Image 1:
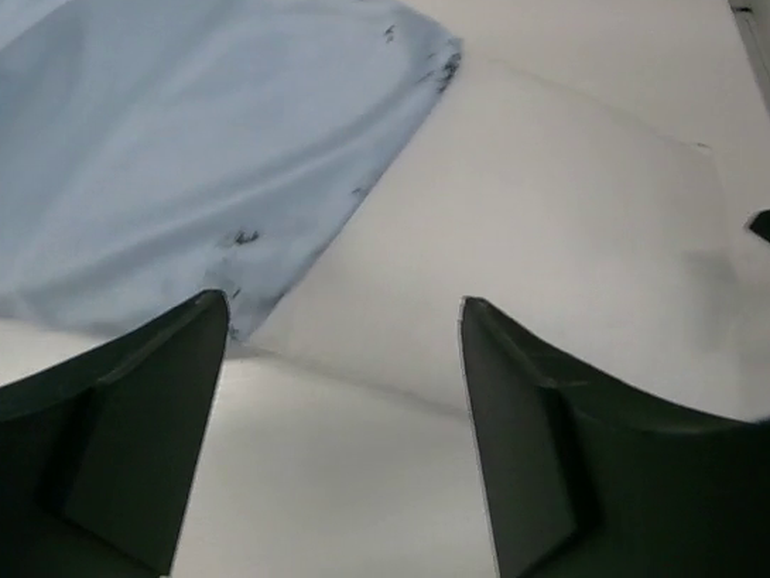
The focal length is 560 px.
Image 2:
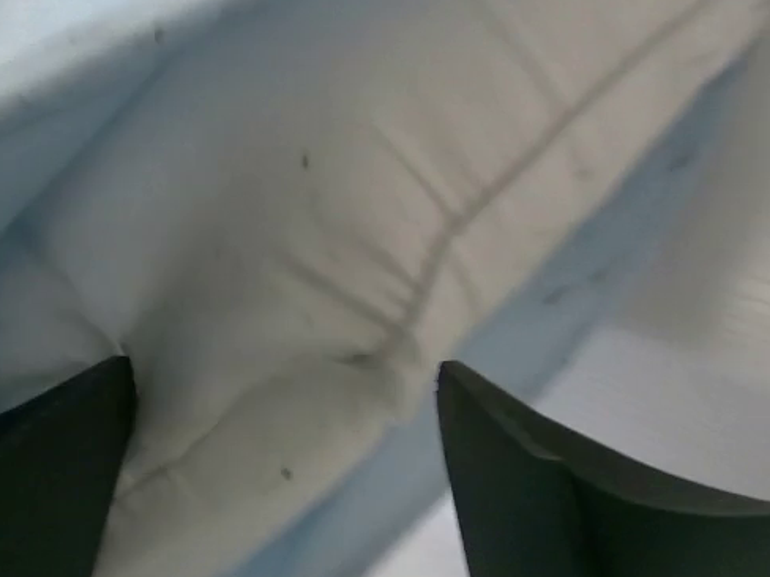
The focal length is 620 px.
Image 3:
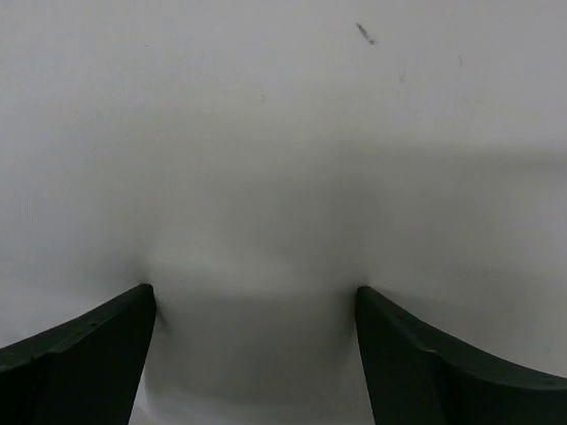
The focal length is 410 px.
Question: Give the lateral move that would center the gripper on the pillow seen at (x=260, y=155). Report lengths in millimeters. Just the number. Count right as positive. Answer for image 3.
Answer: 3

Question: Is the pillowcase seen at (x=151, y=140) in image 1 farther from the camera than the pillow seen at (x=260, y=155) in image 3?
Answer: yes

